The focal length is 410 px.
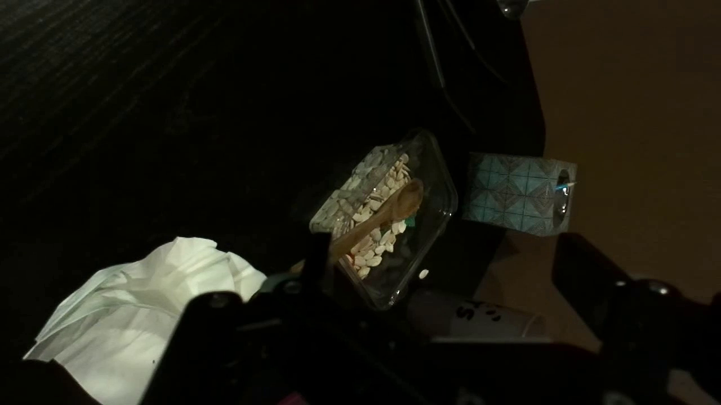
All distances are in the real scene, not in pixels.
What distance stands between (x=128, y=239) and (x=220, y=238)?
7.5cm

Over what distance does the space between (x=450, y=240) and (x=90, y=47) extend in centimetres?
51.3

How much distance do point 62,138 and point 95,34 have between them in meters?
0.07

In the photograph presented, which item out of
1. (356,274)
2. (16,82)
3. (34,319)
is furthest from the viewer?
(356,274)

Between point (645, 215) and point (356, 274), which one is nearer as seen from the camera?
point (356, 274)

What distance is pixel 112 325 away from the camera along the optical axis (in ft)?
1.02

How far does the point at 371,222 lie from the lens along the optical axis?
41.5 cm

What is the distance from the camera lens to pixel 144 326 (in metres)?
0.33

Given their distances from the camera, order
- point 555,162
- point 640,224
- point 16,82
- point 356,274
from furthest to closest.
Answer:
point 640,224 > point 555,162 > point 356,274 > point 16,82

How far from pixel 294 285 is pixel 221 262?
248 millimetres

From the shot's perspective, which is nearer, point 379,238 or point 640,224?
point 379,238

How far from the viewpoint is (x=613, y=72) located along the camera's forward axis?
814 millimetres

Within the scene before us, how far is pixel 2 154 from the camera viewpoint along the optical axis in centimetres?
25.8

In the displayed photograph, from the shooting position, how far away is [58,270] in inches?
11.32

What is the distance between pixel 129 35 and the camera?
0.30 meters

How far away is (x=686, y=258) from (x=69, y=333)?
0.72m

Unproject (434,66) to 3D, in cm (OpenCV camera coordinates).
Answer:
(8.8, -17.1, 51.5)

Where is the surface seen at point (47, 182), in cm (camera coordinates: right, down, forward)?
(-21.0, -1.4, 27.6)

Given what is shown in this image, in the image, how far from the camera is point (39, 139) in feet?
0.88

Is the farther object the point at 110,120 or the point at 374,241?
the point at 374,241

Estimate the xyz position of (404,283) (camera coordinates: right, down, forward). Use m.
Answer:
(0.046, 0.090, 0.466)

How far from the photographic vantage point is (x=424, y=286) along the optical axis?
0.61 m

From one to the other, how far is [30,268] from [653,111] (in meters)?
0.89
